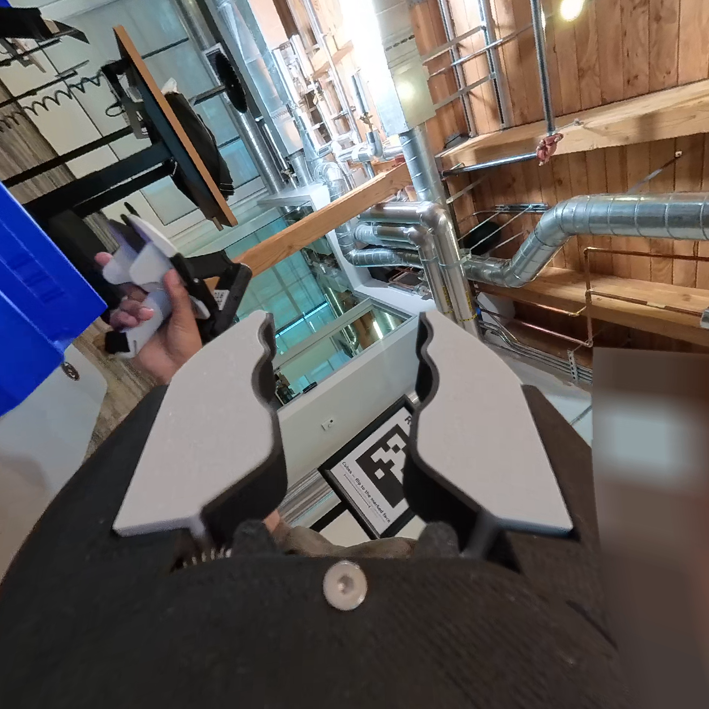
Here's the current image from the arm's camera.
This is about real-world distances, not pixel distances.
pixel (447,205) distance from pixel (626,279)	1.5 metres
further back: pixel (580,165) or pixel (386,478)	pixel (580,165)
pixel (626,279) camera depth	2.7 metres
